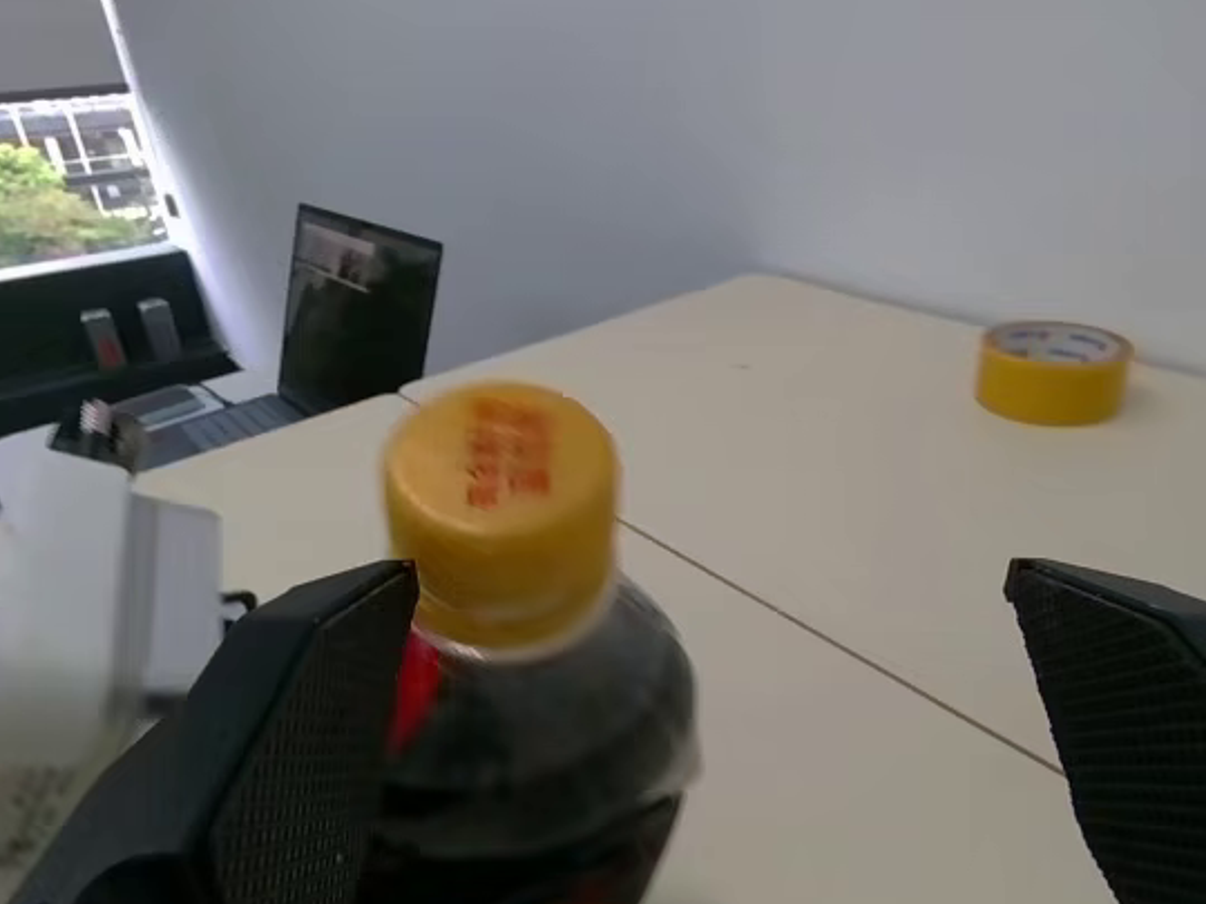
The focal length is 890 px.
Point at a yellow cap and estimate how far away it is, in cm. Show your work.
Position in the image: (503, 472)
Edges: (501, 382), (501, 646)
Apparent size = 646 - 382 = 264 px
Actual size: about 3.4 cm
Depth = focal length * actual size / apparent size = 890 * 3.4 / 264 = 11.5 cm
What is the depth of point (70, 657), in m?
0.094
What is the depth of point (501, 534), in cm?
10.0
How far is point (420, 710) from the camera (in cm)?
11.6
